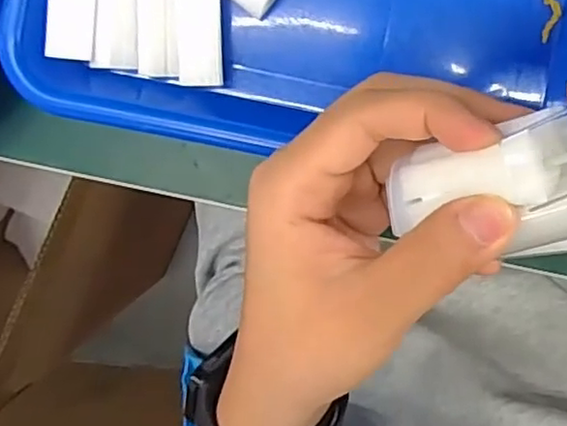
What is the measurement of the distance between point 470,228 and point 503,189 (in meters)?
0.014

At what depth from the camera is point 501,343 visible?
14.70 inches

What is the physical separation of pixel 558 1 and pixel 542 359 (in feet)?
0.649

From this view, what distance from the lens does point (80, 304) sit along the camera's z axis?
0.725 metres

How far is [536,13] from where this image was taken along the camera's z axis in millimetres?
265

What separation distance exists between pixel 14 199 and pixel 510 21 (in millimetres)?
760

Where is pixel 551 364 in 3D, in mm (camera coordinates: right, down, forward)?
(147, 82, 352)

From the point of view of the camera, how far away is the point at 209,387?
0.262m

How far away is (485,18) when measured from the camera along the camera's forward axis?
27.0 cm

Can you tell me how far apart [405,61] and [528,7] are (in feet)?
0.194

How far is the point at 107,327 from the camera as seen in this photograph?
0.773 m

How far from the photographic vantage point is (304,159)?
0.637ft

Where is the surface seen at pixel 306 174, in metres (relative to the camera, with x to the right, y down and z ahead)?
(0.007, -0.012, 0.194)

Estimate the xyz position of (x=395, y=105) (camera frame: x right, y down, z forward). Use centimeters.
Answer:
(3.2, -3.1, 18.0)

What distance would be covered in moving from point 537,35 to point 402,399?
217 millimetres

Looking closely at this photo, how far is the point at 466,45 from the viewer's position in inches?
10.81

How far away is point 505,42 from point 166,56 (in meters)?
0.147

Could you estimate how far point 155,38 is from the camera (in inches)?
10.92
